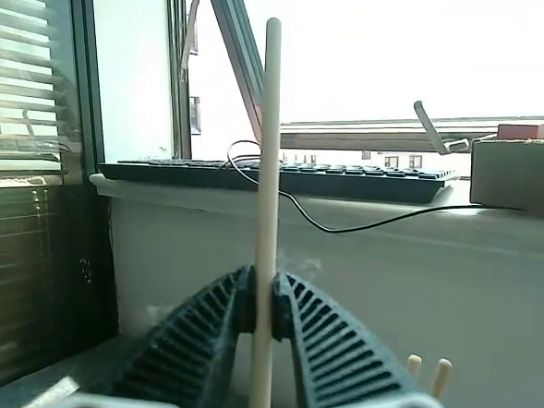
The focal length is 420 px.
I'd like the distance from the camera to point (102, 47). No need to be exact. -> 651 mm
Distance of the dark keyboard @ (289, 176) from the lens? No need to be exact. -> 425 mm
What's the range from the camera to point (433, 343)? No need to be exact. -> 378 mm
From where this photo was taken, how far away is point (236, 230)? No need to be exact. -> 501 mm
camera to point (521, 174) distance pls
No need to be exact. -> 298 mm
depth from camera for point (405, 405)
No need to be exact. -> 74 mm
